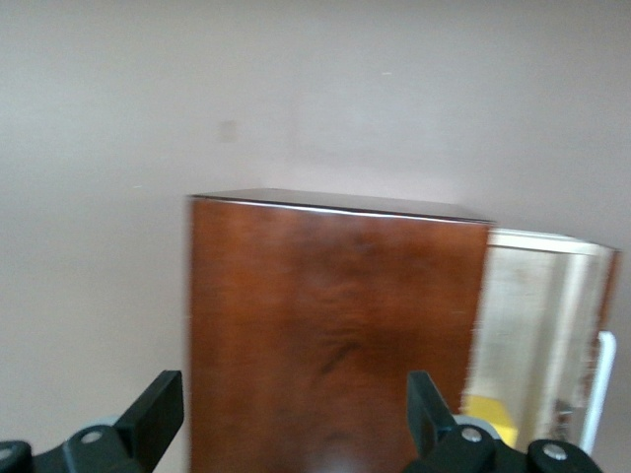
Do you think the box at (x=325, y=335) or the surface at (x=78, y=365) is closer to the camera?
the box at (x=325, y=335)

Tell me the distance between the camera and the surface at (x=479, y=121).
47.1cm

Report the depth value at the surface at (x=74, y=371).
65.0cm

